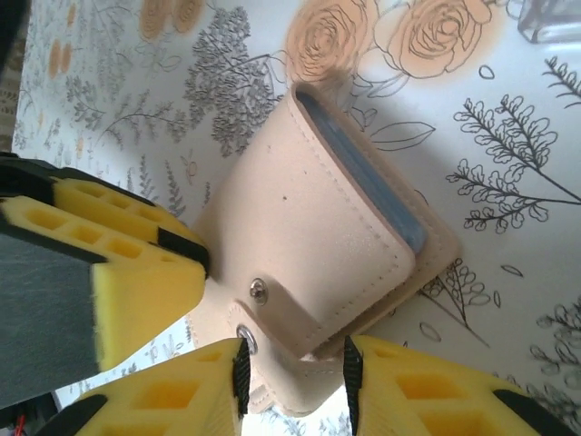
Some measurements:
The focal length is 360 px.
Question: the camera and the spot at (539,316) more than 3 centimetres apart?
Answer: yes

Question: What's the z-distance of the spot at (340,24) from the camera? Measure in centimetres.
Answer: 12.3

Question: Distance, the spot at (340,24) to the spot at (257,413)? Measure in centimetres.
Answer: 14.5

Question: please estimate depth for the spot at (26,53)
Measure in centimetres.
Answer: 44.4

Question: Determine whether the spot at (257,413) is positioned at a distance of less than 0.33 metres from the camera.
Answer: yes

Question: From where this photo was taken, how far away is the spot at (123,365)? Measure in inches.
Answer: 8.8

